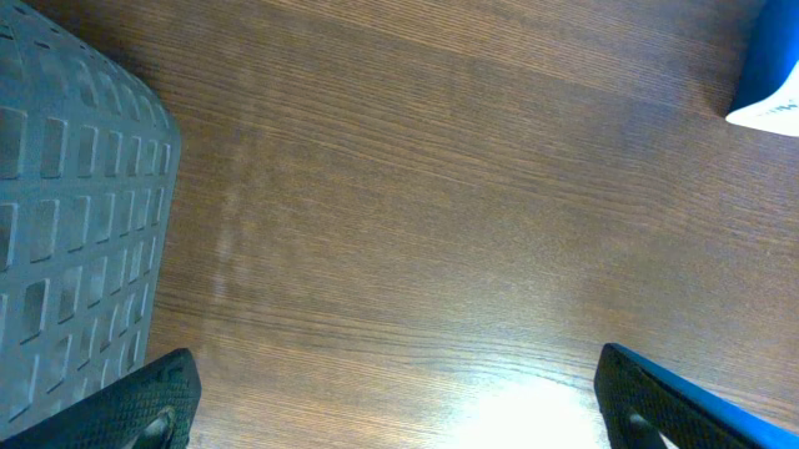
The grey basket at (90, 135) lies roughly 21 centimeters from the fingertips.
